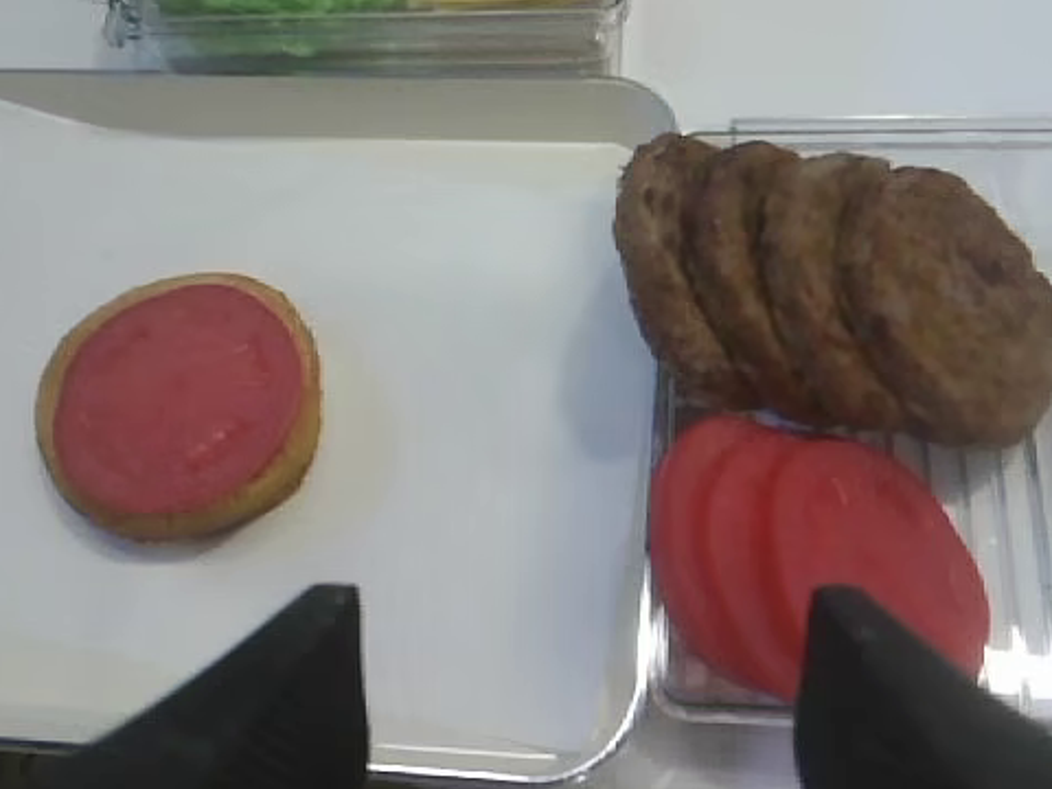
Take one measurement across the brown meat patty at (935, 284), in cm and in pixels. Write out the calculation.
Physical size: about 8.5 cm
Edge pixels: (872, 191), (1032, 427)
Size in the image = sqrt((1032 - 872)^2 + (427 - 191)^2) = 285 px
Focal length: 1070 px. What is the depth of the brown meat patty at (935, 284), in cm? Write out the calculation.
Distance = focal length * physical size / size in the image = 1070 * 8.5 / 285 = 31.9 cm
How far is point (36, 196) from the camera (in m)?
0.421
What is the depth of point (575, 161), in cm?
41.1
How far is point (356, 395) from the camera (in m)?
0.369
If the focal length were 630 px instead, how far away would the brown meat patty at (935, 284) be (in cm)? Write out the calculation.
Distance = focal length * physical size / size in the image = 630 * 8.5 / 285 = 18.8 cm
